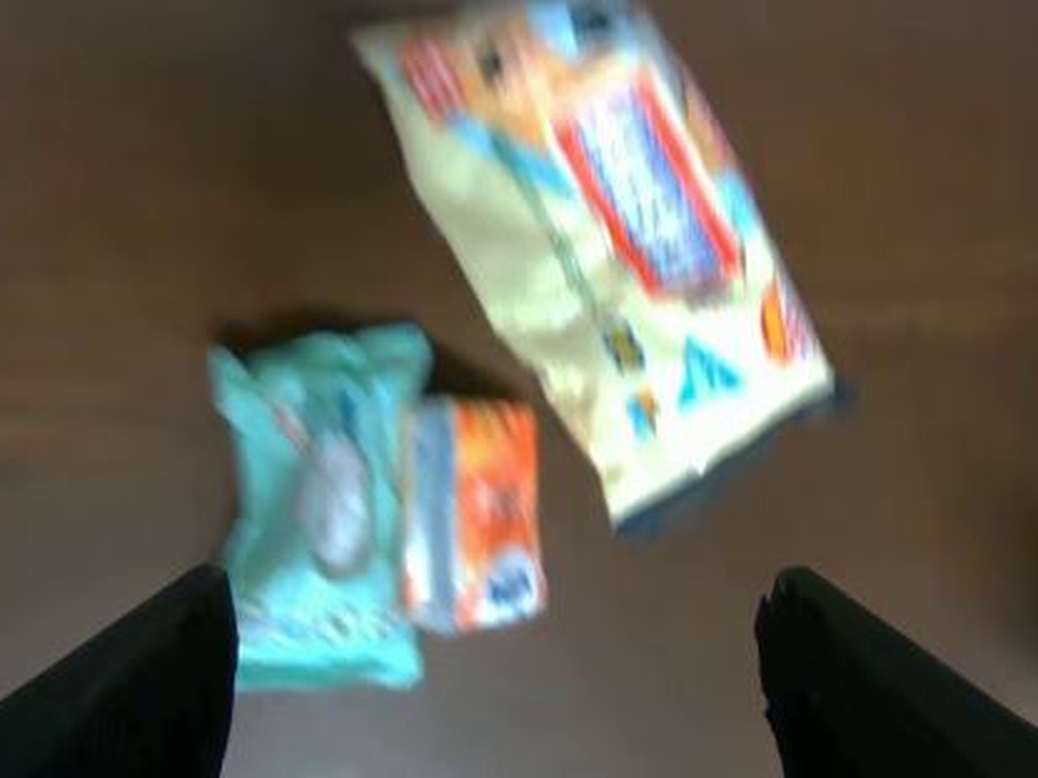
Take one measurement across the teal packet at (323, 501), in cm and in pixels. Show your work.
Actual size ≈ 11.7 cm
Opposite edges: (319, 334), (329, 686)
Size in the image = sqrt((329 - 319)^2 + (686 - 334)^2) = 352 px
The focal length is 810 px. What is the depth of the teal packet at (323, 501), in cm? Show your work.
Depth = focal length * actual size / size in the image = 810 * 11.7 / 352 = 26.9 cm
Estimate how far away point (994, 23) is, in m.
0.44
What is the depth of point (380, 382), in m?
0.28
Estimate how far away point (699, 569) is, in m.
0.33
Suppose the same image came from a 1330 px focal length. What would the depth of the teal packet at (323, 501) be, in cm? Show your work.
Depth = focal length * actual size / size in the image = 1330 * 11.7 / 352 = 44.2 cm
